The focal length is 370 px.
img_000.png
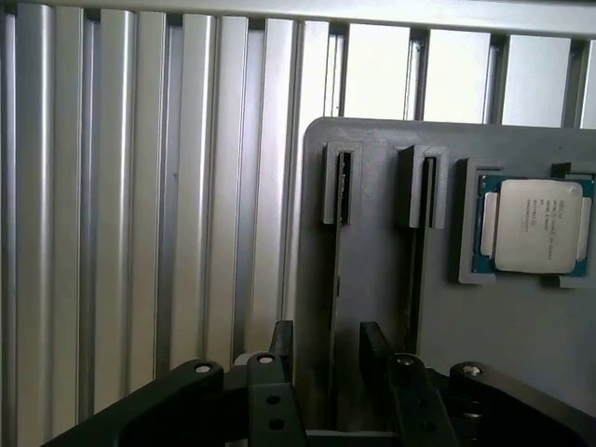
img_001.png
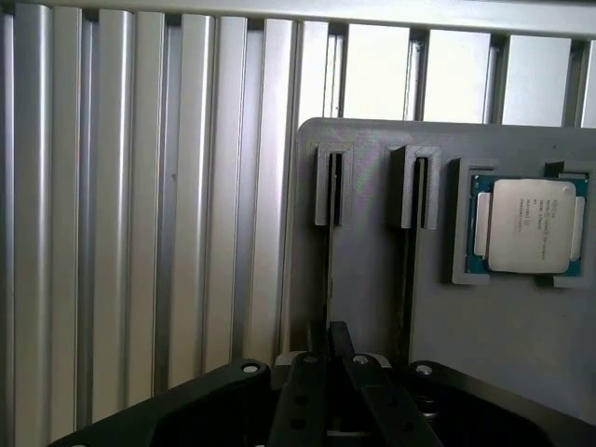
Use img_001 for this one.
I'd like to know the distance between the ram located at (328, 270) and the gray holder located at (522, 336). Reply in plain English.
I'd say 10.4 centimetres.
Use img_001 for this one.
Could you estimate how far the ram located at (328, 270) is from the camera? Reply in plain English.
17.4 centimetres.
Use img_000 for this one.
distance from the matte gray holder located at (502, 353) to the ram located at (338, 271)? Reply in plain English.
Roughly 9.3 centimetres.
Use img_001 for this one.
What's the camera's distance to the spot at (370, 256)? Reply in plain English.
Depth: 17.9 centimetres.
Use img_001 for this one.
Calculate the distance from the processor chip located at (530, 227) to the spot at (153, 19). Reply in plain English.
Just about 20.2 centimetres.
